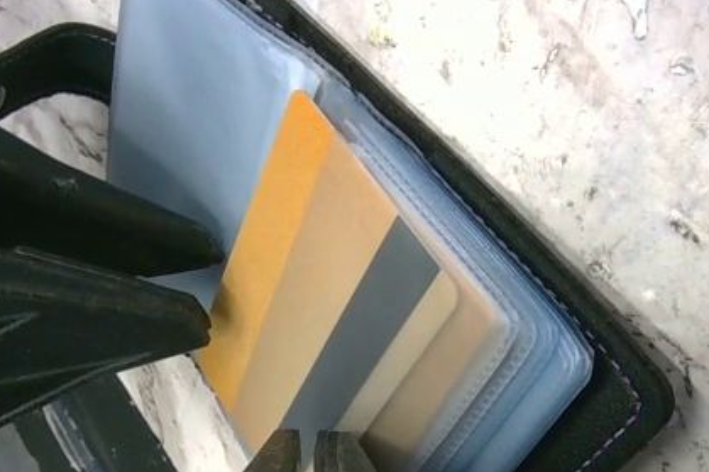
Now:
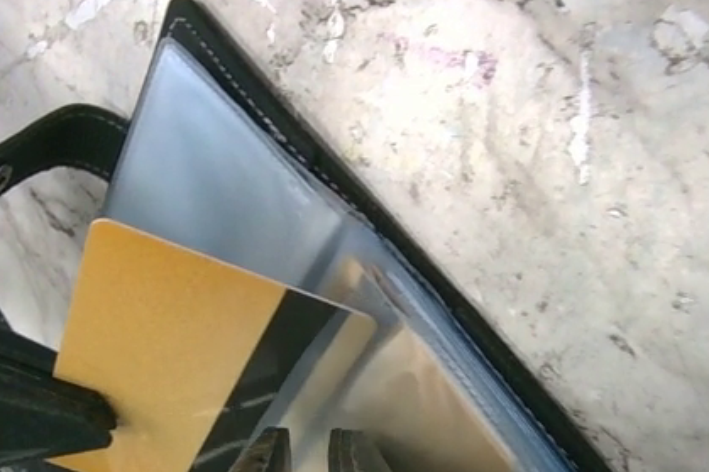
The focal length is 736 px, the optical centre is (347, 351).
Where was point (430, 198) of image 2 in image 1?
[463, 77]
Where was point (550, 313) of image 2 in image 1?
[600, 201]
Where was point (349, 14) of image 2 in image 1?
out of view
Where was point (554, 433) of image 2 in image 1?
[602, 340]
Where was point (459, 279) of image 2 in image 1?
[496, 170]
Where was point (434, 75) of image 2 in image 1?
out of view
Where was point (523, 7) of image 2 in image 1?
out of view
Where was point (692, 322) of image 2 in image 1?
out of view
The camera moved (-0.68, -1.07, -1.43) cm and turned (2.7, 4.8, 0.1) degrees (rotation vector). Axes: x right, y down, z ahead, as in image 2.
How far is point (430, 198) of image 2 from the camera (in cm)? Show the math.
Same point in image 1: (463, 77)
Lens distortion: small
With the camera's turn undone = (463, 77) rotated by (-2.7, -4.8, -0.1) degrees = (399, 118)
Shift in y = 118 - 198 = -80 px
Pixels from centre = 118 - 351 = -233 px
Depth = (focal length * move down - pixels from centre * move ahead) / shift = (736 * (-1.07) - (-233) * (-1.43)) / (-80) = (-787.52 - 333.19) / (-80) = -1120.71 / (-80) = 14.0 cm
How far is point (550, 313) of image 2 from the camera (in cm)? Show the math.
Same point in image 1: (600, 201)
Lens distortion: small
With the camera's turn undone = (600, 201) rotated by (-2.7, -4.8, -0.1) degrees = (531, 240)
Shift in y = 240 - 313 = -73 px
Pixels from centre = 240 - 351 = -111 px
Depth = (focal length * move down - pixels from centre * move ahead) / shift = (736 * (-1.07) - (-111) * (-1.43)) / (-73) = (-787.52 - 158.73) / (-73) = -946.25 / (-73) = 13.0 cm
